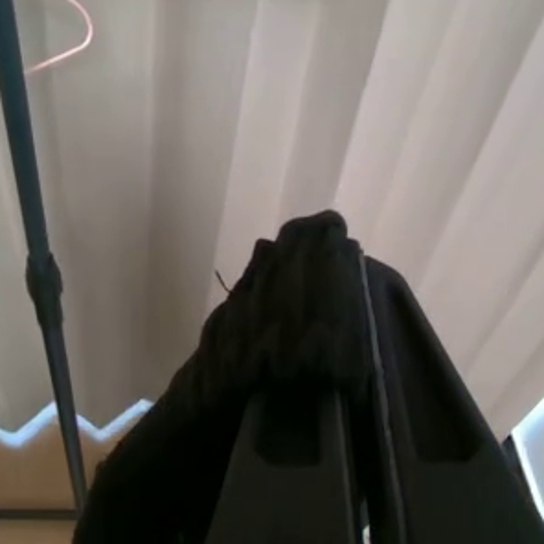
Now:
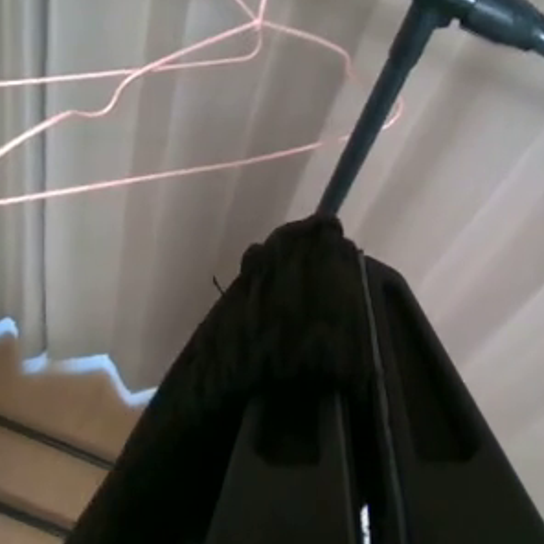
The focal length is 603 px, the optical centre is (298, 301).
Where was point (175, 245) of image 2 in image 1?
out of view
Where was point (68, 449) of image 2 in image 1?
out of view
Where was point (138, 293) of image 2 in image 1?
out of view
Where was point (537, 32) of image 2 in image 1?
out of view
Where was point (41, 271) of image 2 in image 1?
out of view
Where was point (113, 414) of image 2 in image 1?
out of view
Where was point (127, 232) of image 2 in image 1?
out of view
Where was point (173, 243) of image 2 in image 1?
out of view
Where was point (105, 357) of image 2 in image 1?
out of view
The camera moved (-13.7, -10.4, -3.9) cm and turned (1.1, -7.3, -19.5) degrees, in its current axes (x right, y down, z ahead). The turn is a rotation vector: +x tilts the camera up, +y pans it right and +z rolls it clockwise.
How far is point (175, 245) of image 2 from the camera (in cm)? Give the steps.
Match in image 1: out of view, so can't triangulate
Estimated depth ≈ 105.0 cm
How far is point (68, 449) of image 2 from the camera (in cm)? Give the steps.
Match in image 1: out of view, so can't triangulate
Estimated depth ≈ 132.6 cm
